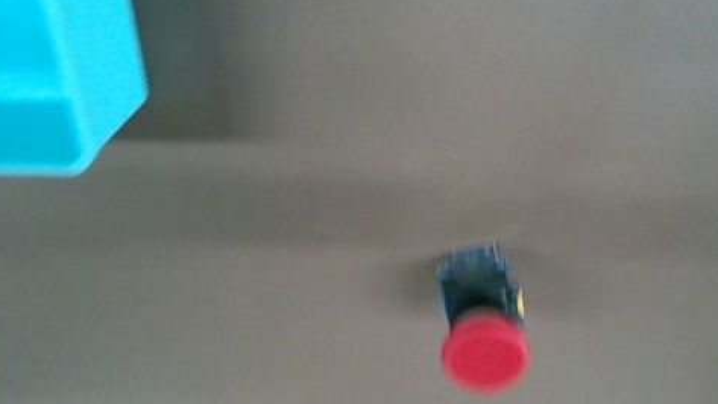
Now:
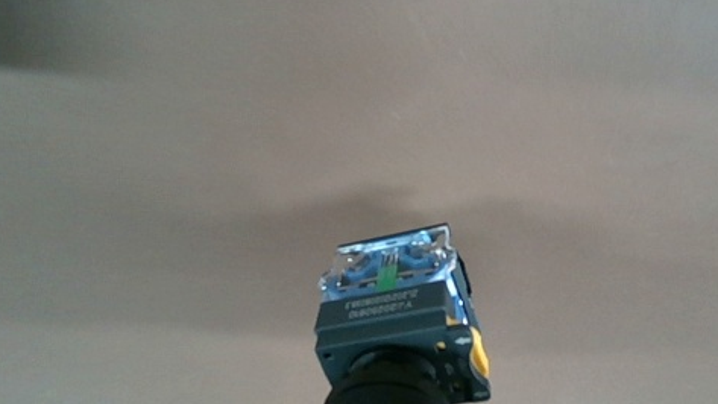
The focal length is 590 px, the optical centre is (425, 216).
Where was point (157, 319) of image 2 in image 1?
[296, 297]
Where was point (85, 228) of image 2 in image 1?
[254, 238]
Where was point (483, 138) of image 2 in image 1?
[503, 163]
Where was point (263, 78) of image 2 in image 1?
[366, 136]
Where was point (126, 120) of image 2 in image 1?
[283, 168]
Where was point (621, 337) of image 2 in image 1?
[610, 292]
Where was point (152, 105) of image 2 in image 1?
[299, 157]
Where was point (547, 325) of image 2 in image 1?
[557, 286]
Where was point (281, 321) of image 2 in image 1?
[378, 293]
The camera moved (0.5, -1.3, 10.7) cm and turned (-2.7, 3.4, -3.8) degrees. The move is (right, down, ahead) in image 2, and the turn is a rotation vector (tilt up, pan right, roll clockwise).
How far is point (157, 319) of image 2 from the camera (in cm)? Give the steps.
Same point in image 1: (296, 297)
Lens distortion: small
With the camera's turn undone = (296, 297) rotated by (2.7, -3.4, 3.8) degrees = (255, 260)
Parallax in x = 255 - 157 = 98 px
Pixels from centre = 255 - 425 = -170 px
Depth = (focal length × move right - pixels from centre × move ahead) / parallax = (590 × 0.5 - (-170) × 10.7) / 98 = (295 - (-1819)) / 98 = 2114 / 98 = 21.6 cm
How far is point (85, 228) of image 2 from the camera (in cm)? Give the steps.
Same point in image 1: (254, 238)
Lens distortion: small
With the camera's turn undone = (254, 238) rotated by (2.7, -3.4, 3.8) degrees = (215, 198)
Parallax in x = 215 - 85 = 130 px
Pixels from centre = 215 - 425 = -210 px
Depth = (focal length × move right - pixels from centre × move ahead) / parallax = (590 × 0.5 - (-210) × 10.7) / 130 = (295 - (-2247)) / 130 = 2542 / 130 = 19.6 cm
